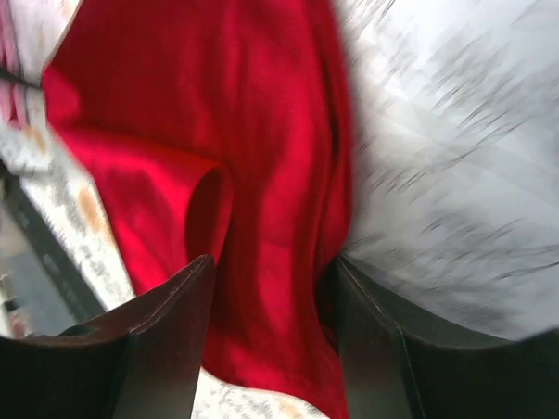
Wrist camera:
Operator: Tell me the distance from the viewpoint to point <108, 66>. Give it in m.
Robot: It's about 0.218 metres away.
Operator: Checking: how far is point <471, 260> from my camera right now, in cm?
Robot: Around 11.5 centimetres.
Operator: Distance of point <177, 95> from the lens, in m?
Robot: 0.184 metres or so.
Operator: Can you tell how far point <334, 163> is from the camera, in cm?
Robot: It's roughly 13.2 centimetres from the lens.
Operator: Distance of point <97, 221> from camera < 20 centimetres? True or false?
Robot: False
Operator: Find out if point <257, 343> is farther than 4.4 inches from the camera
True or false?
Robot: True
